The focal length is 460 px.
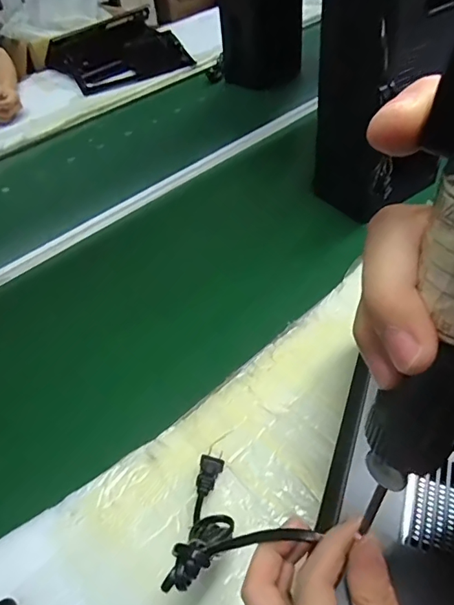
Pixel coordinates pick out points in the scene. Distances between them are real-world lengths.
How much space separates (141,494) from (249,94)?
1.12 metres

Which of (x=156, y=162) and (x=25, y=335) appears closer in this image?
(x=25, y=335)

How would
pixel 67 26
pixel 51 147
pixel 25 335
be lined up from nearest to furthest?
pixel 25 335, pixel 51 147, pixel 67 26

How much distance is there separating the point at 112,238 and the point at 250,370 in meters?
0.40

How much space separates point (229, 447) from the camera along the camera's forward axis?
50.8 centimetres

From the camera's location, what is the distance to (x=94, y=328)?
83.9 cm

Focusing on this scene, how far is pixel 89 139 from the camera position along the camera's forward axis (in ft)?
3.63

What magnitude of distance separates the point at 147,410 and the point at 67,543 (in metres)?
0.38

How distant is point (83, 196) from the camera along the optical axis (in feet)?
3.55

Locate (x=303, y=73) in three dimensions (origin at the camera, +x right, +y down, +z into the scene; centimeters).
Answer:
(22.1, -66.1, 132.4)

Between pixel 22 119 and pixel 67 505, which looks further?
pixel 22 119

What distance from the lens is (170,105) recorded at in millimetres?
1211

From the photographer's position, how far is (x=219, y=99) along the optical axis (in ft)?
4.11

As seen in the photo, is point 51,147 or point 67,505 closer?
point 67,505

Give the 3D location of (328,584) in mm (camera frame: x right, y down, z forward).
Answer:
(51, 141, 229)

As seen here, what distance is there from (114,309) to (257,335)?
0.27 metres

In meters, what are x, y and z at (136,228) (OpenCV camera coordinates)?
(-0.164, -0.135, 0.839)

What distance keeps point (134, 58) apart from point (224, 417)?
1.28 metres

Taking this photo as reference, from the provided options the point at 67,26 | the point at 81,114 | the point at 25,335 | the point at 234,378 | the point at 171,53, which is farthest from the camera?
the point at 67,26

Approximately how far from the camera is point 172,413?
828mm

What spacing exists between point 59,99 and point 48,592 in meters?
1.26

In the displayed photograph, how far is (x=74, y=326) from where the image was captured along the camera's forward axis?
32.82 inches

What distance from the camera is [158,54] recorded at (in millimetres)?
1408
